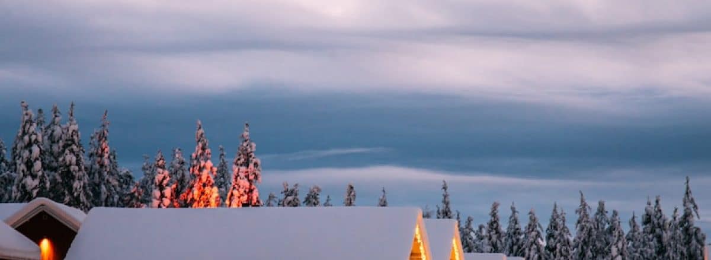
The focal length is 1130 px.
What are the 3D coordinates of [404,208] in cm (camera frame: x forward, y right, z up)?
(4328, 189, -298)

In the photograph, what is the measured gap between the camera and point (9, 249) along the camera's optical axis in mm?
41031

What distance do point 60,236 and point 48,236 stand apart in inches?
19.7

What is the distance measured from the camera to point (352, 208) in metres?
44.6

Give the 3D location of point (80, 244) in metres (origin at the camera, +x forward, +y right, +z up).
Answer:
(45.69, -11.11, -4.61)

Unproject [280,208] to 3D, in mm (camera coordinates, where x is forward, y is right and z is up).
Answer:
(45531, -3016, -3135)

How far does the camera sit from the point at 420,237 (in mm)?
44250

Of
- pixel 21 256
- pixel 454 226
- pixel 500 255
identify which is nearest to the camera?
pixel 21 256

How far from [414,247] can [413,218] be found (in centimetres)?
251

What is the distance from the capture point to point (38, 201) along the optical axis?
154ft

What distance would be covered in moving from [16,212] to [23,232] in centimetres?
102

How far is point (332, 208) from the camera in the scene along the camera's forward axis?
44688 millimetres

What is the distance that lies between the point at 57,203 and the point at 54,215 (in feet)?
1.82

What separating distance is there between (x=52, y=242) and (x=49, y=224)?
78cm

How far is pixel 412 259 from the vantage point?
45.1 meters

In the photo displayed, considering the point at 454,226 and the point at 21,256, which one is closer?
the point at 21,256

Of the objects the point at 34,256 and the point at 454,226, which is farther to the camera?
the point at 454,226

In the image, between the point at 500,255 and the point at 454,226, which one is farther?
the point at 500,255

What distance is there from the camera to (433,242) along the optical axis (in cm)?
5225

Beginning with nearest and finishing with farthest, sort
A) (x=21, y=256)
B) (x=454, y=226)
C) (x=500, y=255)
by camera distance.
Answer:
(x=21, y=256)
(x=454, y=226)
(x=500, y=255)

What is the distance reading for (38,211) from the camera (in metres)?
47.1

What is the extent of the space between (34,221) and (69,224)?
1.45 meters

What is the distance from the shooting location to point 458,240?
54.5 m
